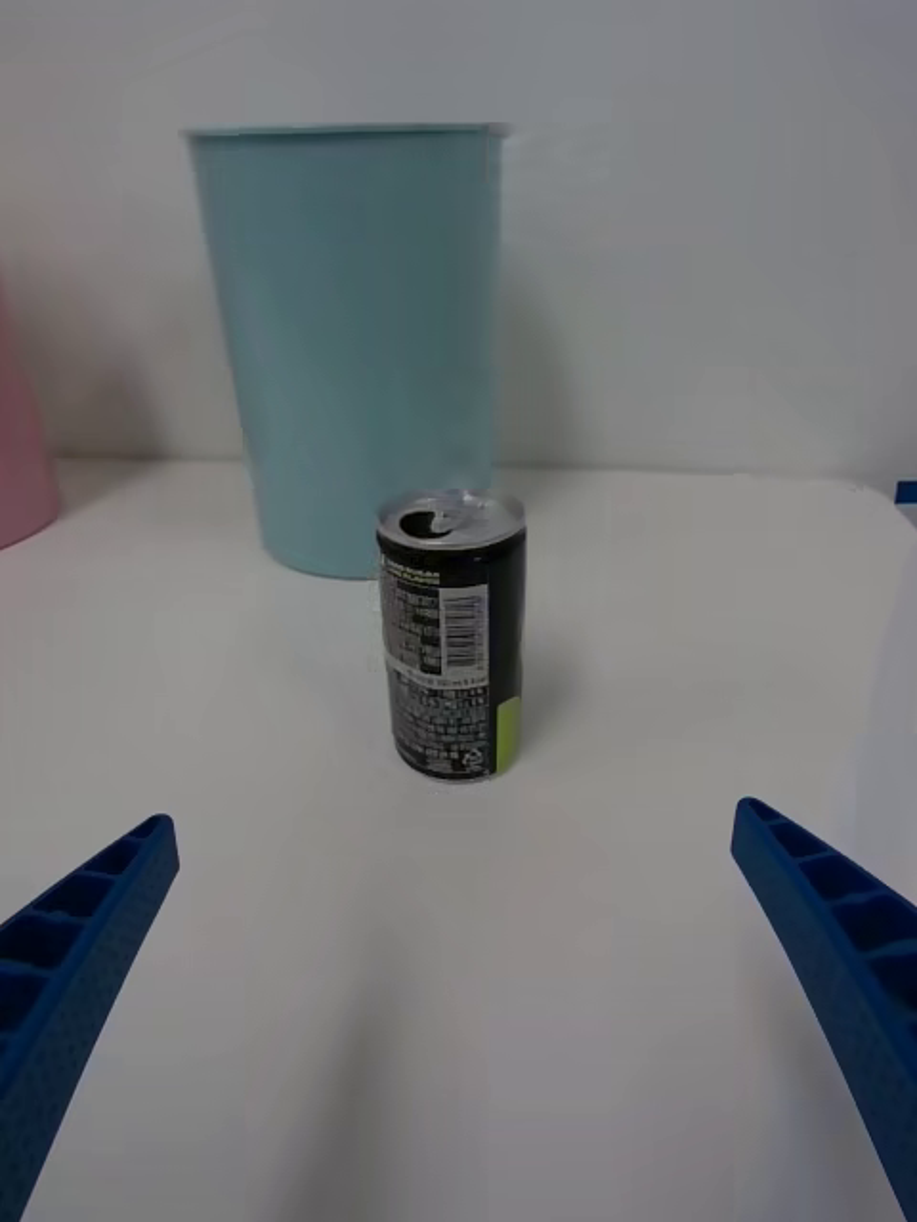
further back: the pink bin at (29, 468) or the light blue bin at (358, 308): The pink bin.
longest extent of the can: 110 millimetres.
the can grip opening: 49 millimetres.
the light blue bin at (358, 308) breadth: 139 millimetres.
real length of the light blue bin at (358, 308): 215 millimetres.
